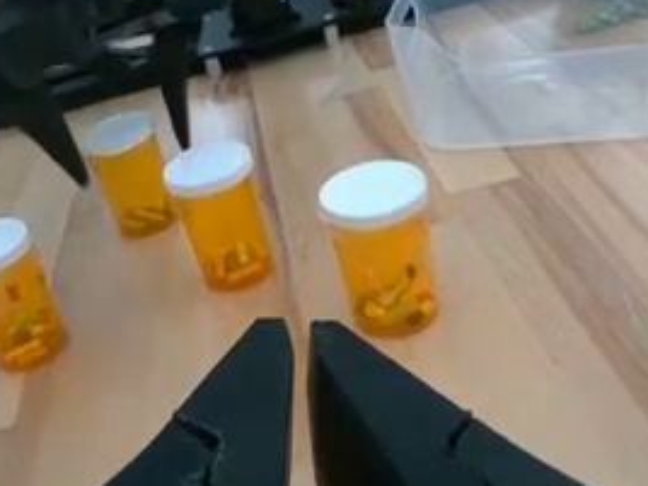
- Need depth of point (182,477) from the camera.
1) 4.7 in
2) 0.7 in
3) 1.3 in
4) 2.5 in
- 4)
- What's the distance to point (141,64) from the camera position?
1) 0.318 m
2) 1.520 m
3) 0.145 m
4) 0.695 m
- 4)
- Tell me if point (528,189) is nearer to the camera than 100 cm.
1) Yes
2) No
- 1)
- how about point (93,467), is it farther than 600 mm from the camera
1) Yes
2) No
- 2)
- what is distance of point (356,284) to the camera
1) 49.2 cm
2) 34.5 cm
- 2)
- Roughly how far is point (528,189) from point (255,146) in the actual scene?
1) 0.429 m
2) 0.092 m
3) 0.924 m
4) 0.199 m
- 4)
